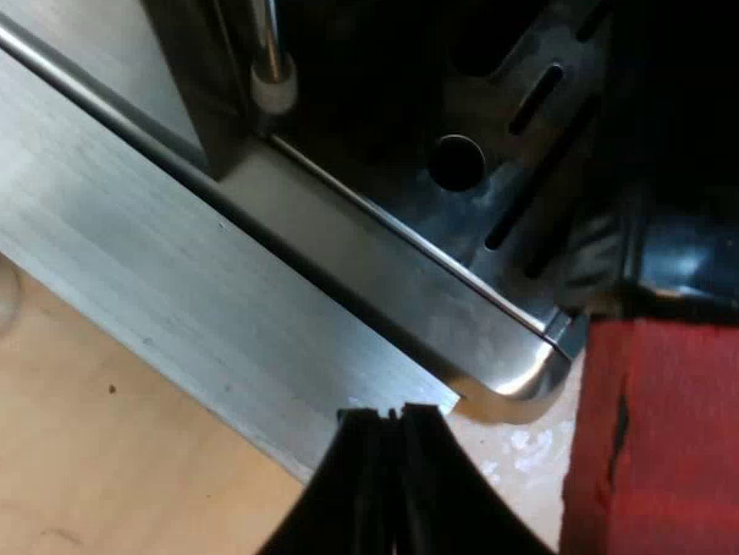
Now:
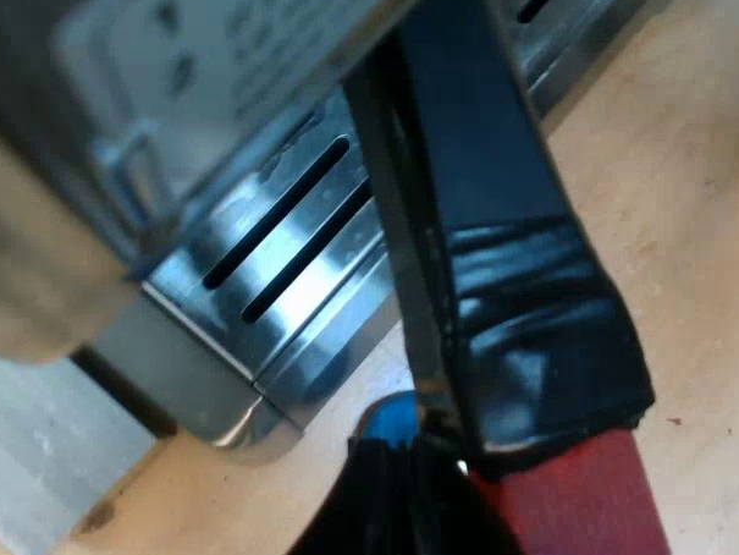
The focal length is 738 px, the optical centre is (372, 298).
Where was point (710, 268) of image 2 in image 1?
out of view
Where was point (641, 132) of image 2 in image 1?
out of view
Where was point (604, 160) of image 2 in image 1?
out of view
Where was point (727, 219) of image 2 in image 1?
out of view
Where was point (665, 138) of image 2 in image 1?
out of view
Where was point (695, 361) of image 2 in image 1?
out of view
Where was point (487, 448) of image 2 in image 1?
moved
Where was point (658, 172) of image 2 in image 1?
out of view
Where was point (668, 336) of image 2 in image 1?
out of view
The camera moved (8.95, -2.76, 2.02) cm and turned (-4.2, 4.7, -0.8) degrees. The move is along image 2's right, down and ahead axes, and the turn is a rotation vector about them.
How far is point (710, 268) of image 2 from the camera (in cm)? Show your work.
In image 1: out of view, so can't triangulate
Depth ≈ 31.0 cm
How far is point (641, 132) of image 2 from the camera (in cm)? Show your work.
In image 1: out of view, so can't triangulate
Depth ≈ 31.2 cm
